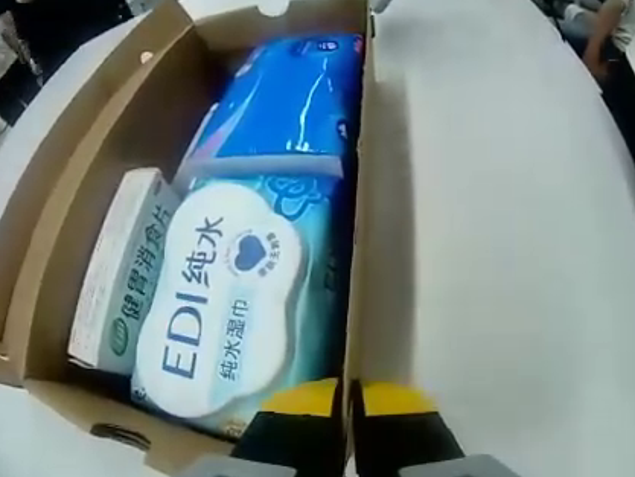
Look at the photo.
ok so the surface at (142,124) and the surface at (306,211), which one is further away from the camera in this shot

The surface at (142,124).

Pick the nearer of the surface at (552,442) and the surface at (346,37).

The surface at (552,442).

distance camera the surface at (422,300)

About 17.7 centimetres.

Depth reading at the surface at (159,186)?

About 17.1 centimetres.

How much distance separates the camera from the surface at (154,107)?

About 19.3 centimetres.

